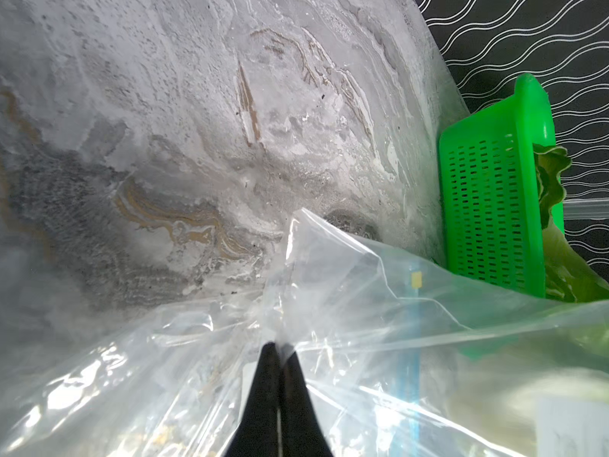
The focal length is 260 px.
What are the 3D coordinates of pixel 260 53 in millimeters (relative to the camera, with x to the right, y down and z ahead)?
(-31, -113, 169)

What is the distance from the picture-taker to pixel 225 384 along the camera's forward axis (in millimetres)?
151

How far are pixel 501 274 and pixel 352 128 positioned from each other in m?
0.254

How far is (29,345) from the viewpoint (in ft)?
0.305

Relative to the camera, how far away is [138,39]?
0.118 meters

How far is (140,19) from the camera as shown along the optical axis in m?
0.119

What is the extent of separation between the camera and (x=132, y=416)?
0.118m

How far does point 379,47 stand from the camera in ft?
0.904

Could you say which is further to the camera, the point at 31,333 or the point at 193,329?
the point at 193,329

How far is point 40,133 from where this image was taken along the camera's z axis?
0.308 ft

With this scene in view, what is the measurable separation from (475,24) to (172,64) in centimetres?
44.1

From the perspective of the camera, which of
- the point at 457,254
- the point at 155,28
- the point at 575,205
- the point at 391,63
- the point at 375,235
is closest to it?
the point at 155,28

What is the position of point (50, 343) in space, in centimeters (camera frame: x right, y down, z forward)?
(-10.4, 4.4, 9.7)

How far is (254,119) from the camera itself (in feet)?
0.544

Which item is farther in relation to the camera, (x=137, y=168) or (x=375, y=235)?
(x=375, y=235)

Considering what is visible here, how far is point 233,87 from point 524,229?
342 mm

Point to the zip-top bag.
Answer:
(377, 308)

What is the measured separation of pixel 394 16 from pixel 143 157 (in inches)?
12.96
